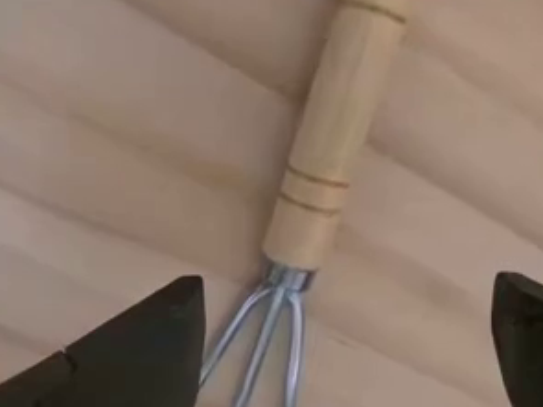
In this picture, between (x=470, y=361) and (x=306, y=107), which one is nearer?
(x=306, y=107)

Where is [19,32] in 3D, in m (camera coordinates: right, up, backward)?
(-0.063, 0.043, -0.151)

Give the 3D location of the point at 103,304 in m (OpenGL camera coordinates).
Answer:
(-0.046, -0.028, -0.167)

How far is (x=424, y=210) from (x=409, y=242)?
1.0cm

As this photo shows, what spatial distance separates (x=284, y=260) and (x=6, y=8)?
95 millimetres

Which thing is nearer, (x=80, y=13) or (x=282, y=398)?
(x=80, y=13)

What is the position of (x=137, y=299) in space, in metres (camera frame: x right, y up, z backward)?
(-0.037, -0.026, -0.168)

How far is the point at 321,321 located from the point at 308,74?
7.1cm

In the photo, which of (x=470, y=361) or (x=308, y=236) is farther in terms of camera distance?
(x=470, y=361)

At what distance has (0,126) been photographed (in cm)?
15.5

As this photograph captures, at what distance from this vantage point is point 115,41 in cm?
15.4

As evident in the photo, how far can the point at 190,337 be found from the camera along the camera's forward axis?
0.091 meters

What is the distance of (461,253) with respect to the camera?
176 millimetres

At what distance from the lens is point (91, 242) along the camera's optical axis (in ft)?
0.535

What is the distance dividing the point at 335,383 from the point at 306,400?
0.40 inches

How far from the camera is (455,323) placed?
0.590 feet

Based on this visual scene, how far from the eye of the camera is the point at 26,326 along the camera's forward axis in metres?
0.165

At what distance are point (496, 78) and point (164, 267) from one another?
0.353 ft

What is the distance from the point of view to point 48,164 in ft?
0.518

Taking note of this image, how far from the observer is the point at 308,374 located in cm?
17.8

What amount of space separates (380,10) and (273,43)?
2.9cm
